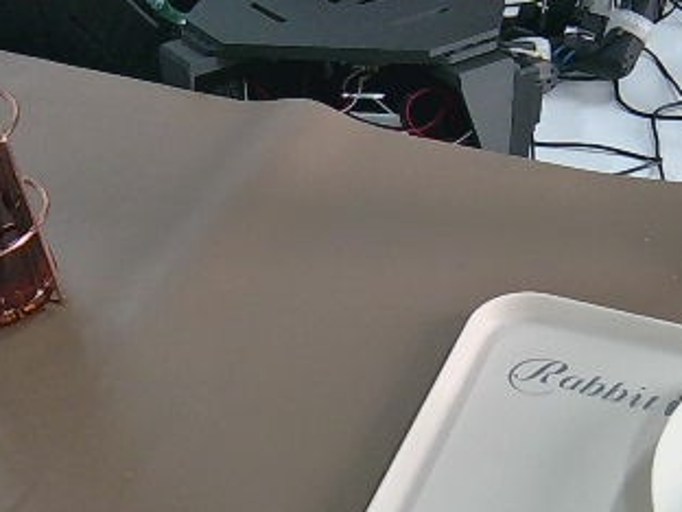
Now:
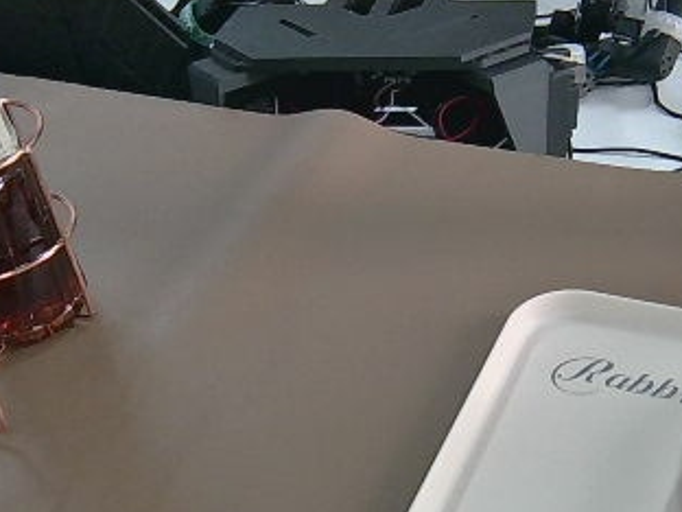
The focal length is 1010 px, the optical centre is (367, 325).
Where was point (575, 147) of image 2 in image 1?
[538, 141]
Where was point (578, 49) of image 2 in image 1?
[543, 43]
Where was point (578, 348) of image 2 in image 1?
[534, 350]
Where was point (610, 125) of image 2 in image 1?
[573, 120]
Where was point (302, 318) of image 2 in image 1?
[269, 310]
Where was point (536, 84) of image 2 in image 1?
[502, 80]
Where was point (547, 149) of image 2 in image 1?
[510, 146]
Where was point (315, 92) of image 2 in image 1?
[284, 78]
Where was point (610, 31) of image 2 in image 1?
[575, 26]
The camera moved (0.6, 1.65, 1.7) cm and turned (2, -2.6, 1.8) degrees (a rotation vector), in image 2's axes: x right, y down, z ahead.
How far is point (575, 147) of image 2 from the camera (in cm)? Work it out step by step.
Same point in image 1: (538, 141)
Lens distortion: small
With the camera's turn undone = (538, 141) rotated by (-2, 2.6, -1.8) degrees = (579, 170)
Parallax in y = 170 - 147 = 23 px
Pixels from centre = 170 - 325 = -155 px
Depth = (focal length × move down - pixels from centre × move ahead) / parallax = (1010 × 1.65 - (-155) × 1.7) / 23 = (1666.5 - (-263.5)) / 23 = 1930 / 23 = 83.9 cm
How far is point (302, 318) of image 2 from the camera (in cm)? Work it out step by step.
Same point in image 1: (269, 310)
Lens distortion: small
With the camera's turn undone = (269, 310) rotated by (-2, 2.6, -1.8) degrees = (315, 348)
Parallax in y = 348 - 318 = 30 px
Pixels from centre = 348 - 325 = 23 px
Depth = (focal length × move down - pixels from centre × move ahead) / parallax = (1010 × 1.65 - 23 × 1.7) / 30 = (1666.5 - 39.1) / 30 = 1627.4 / 30 = 54.2 cm
